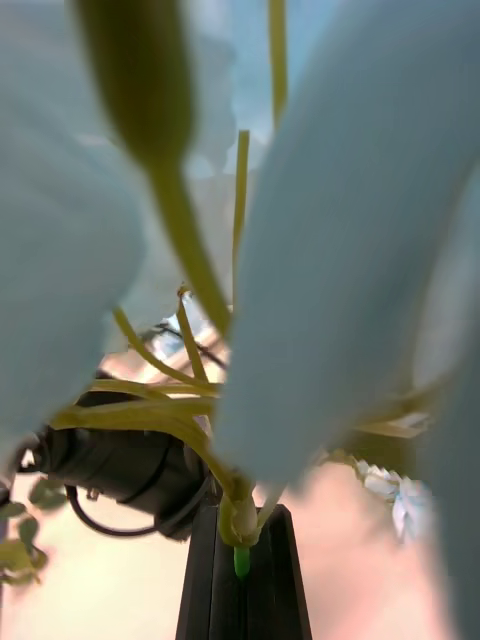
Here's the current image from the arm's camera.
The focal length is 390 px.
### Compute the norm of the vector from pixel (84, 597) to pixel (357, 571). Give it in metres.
Approx. 0.355 m

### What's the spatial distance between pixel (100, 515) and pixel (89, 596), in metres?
Approx. 0.112 m

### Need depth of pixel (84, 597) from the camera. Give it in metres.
Approx. 0.500 m

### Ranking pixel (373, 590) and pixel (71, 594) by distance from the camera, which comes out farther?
Pixel (71, 594)

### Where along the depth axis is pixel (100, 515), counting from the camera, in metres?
Approx. 0.590 m

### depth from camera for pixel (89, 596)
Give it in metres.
Approx. 0.496 m

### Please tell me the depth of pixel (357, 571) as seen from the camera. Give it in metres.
Approx. 0.373 m

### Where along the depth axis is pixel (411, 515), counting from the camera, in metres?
Approx. 0.385 m

